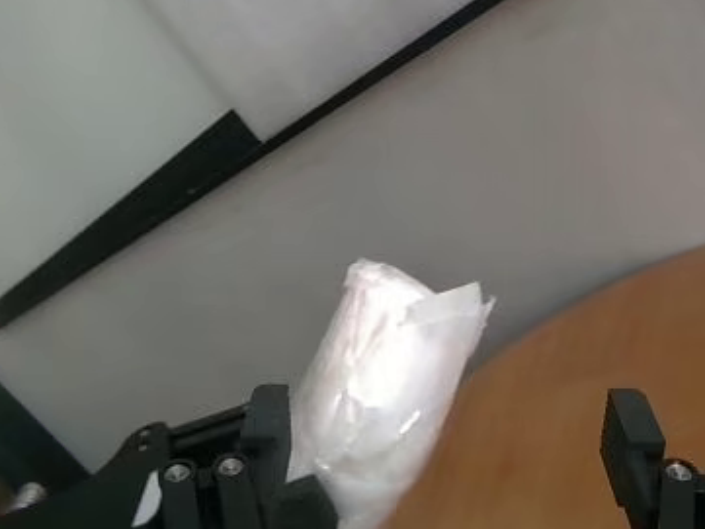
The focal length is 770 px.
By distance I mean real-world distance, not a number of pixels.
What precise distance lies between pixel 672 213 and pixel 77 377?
1.529m

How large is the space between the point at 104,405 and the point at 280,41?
1365mm

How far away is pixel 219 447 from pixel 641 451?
17.5 cm

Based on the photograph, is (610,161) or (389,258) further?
(389,258)

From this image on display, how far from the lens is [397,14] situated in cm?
56.1

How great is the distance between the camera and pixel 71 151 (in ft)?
3.541

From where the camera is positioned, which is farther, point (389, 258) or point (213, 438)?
point (389, 258)

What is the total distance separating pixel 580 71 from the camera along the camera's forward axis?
1.735ft

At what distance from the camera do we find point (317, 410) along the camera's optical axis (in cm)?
24.0

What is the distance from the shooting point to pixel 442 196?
694 millimetres

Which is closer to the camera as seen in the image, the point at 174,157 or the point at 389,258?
the point at 389,258

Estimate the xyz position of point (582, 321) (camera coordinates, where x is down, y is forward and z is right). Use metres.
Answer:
(0.044, 0.603, 0.182)

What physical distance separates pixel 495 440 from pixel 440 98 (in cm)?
27.0

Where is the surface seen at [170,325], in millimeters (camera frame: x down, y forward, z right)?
(96, 1272, -292)

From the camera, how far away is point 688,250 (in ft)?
1.888

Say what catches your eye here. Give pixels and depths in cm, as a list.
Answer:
- bag (379, 358): 23.9 cm

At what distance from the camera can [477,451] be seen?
0.560 m

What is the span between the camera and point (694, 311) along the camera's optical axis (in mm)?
511
